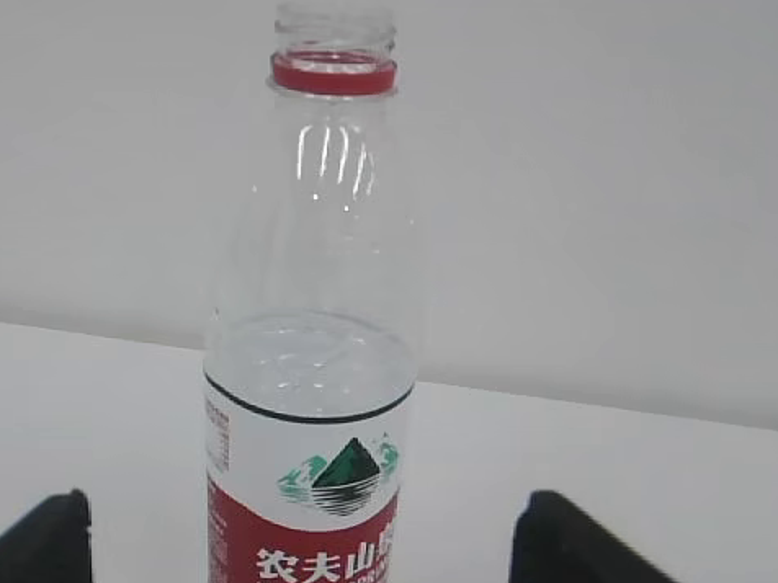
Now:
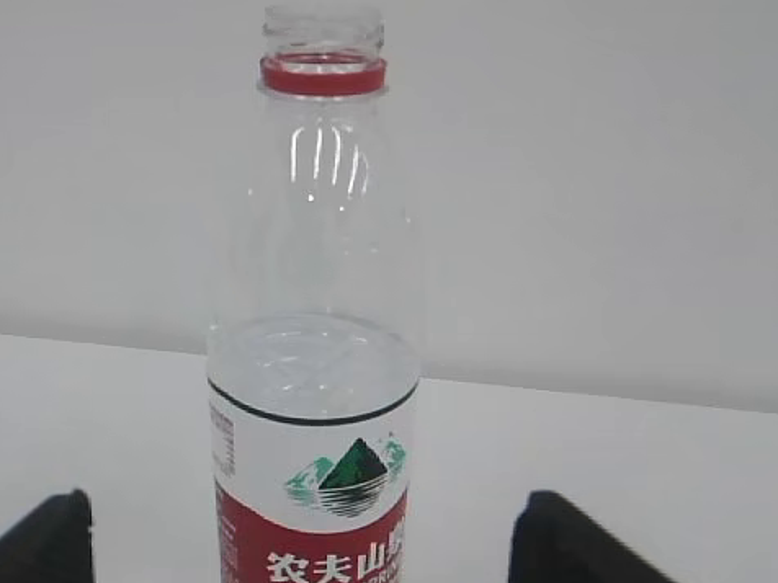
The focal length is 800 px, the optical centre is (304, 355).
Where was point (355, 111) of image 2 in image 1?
[364, 112]
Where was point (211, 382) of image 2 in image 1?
[208, 377]
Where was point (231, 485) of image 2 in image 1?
[223, 481]
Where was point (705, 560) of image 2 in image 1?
[688, 571]
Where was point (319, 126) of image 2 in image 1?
[327, 125]
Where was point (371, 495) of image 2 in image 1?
[363, 495]
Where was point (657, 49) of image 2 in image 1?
[660, 63]
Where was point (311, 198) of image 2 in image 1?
[316, 197]
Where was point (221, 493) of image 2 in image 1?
[213, 488]
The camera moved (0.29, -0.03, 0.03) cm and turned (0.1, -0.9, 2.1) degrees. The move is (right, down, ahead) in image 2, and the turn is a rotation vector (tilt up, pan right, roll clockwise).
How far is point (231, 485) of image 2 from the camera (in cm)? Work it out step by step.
In image 1: (223, 481)
Lens distortion: small
With the camera's turn undone = (223, 481) rotated by (-0.1, 0.9, -2.1) degrees = (240, 485)
Parallax in x = 240 - 231 = 9 px, too small to triangulate
Depth by eye ≈ 24.3 cm
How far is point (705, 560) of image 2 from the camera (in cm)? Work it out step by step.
In image 1: (688, 571)
Lens distortion: small
With the camera's turn undone = (688, 571) rotated by (-0.1, 0.9, -2.1) degrees = (712, 560)
Parallax in x = 712 - 705 = 7 px, too small to triangulate
Depth by eye ≈ 35.1 cm
